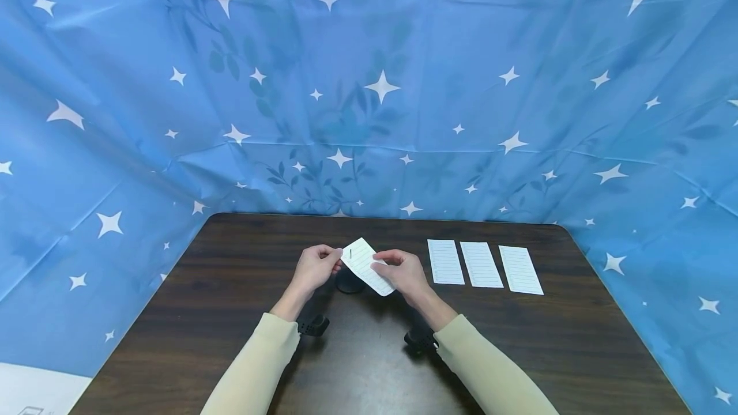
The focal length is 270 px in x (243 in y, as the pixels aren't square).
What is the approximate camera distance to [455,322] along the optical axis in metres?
0.426

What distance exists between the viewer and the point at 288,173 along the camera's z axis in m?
0.699

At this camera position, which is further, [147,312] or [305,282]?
[147,312]

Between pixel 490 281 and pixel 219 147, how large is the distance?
709 millimetres

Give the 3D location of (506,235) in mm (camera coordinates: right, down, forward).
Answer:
(381, 82, 728)

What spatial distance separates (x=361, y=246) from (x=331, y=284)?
0.133m

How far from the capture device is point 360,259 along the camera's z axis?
55.2 centimetres

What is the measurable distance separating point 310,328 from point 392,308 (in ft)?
0.635

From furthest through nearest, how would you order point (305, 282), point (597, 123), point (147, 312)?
point (147, 312), point (597, 123), point (305, 282)

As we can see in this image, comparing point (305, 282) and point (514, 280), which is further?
point (514, 280)

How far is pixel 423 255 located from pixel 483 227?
0.219m

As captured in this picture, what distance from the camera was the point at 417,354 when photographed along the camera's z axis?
504 millimetres

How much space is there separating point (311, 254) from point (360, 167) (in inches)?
10.72

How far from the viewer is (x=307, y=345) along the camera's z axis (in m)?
0.513

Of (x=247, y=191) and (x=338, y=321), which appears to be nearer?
(x=338, y=321)

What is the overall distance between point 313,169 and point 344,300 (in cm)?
35.7

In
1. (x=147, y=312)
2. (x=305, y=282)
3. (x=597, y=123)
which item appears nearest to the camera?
(x=305, y=282)

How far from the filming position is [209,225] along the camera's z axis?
0.793 meters

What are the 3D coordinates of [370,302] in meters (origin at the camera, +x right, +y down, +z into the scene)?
(0.012, 0.229, 0.586)

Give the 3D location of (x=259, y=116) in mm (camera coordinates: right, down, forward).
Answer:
(-222, -215, 575)

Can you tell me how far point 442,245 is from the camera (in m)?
0.696

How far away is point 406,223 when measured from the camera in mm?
790

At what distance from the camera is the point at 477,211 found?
74.3cm
